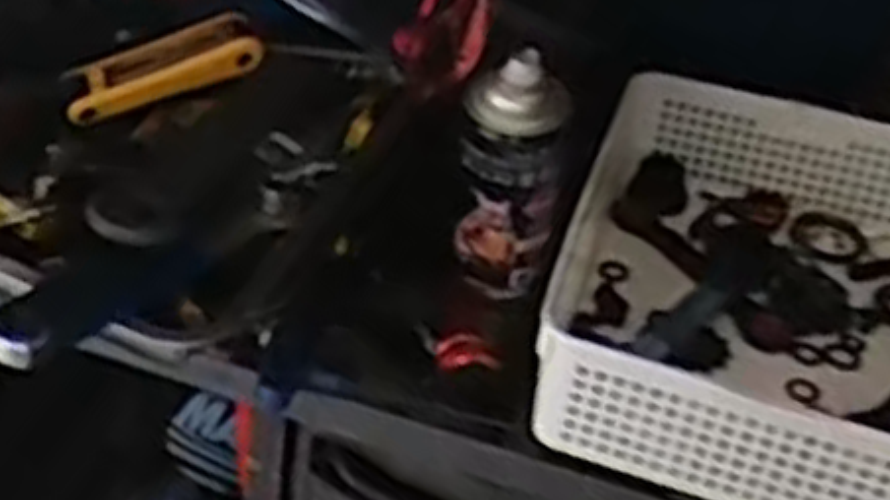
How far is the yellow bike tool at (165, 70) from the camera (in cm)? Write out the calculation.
Edge pixels: (65, 111), (262, 43)
Actual size across the view ≈ 13.6 cm
Apparent size = √((262 − 65)² + (111 − 43)²) = 208 px
Focal length ≈ 1380 px
Depth = focal length × actual size ÷ apparent size = 1380 × 13.6 ÷ 208 = 90.2 cm
